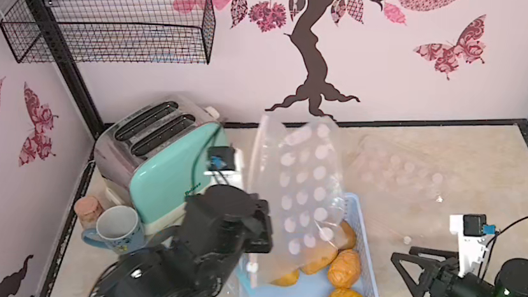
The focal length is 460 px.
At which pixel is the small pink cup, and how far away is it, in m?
(88, 208), 0.927 m
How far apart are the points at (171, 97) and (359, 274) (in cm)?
55.8
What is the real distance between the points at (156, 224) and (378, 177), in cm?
52.3
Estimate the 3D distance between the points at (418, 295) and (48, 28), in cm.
91.6
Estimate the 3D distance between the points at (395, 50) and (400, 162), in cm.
27.4
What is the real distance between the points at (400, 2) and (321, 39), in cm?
19.5
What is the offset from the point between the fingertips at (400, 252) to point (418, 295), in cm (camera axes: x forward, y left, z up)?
-7.5, -1.0, -5.0
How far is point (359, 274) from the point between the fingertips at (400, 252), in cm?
21.0
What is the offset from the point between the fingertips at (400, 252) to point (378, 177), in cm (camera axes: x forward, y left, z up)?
36.4, -2.8, 11.4
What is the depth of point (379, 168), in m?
1.122
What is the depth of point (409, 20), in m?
1.062
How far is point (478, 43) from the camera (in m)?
1.118
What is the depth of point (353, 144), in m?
1.191
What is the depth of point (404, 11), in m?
1.046
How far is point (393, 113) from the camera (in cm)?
124.5
